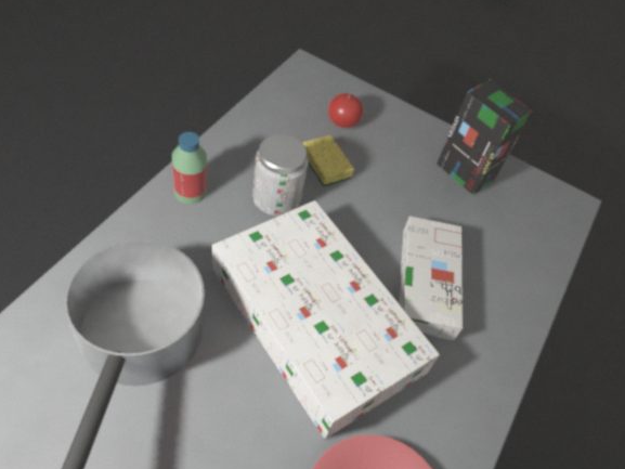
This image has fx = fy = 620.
Query: Let me know the depth of the point at <337, 231>. Give it in cm. Roughly is fine. Number only.
Result: 94
Query: Give me the range from the camera to the box at <482, 135>. Give it in cm. Roughly is fine. Number only.
Result: 102
Query: Give the depth of the point at <544, 429> relative to the camera. Give it in cm. Roughly is fine. Number only.
Result: 155
Query: How much further away from here is the pot at <129, 318> than the point at <104, 380> (cm)? Roughly is fine. Number only.
Result: 16
Query: What is the depth value of the point at <344, 441> (cm)? Roughly is fine. Number only.
Result: 79
Query: does the point at <316, 192> exceed 70 cm in distance from the camera
Result: yes
